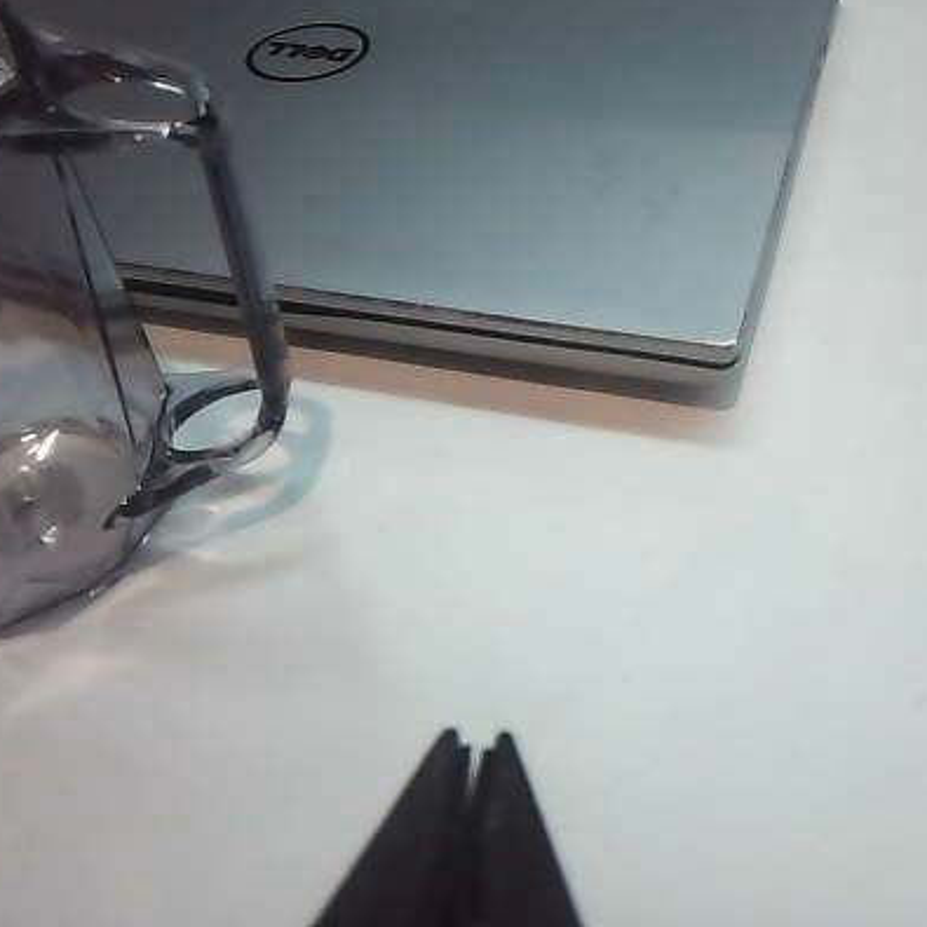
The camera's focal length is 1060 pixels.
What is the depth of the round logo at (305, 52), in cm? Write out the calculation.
True size ≈ 4.0 cm
Edge pixels: (248, 64), (370, 40)
Apparent size = √((370 - 248)² + (64 - 40)²) = 124 px
Depth = focal length · true size / apparent size = 1060 · 4.0 / 124 = 34.2 cm
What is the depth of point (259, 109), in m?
0.32
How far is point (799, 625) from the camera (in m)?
0.20
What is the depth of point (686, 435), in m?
0.24
